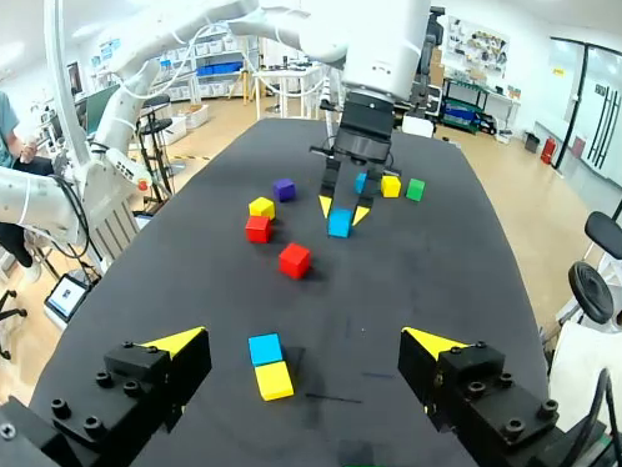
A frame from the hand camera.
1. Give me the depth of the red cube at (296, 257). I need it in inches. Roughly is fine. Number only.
13
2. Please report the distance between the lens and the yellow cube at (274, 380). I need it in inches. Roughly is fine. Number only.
9
